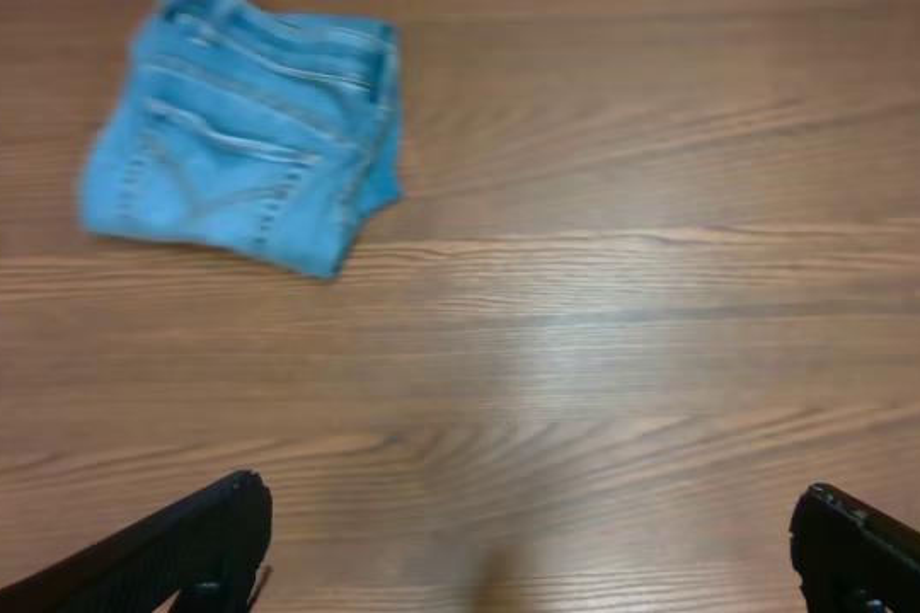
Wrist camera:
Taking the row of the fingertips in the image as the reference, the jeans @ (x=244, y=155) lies above it.
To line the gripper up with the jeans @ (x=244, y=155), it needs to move 0.230 metres to the left.
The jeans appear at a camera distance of 0.434 metres.
